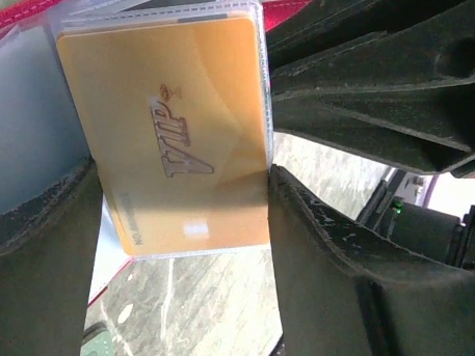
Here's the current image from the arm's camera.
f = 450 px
The real-world width of the tan-orange credit card is close to 53 mm.
The range from the camera to the tan-orange credit card is 125 mm.
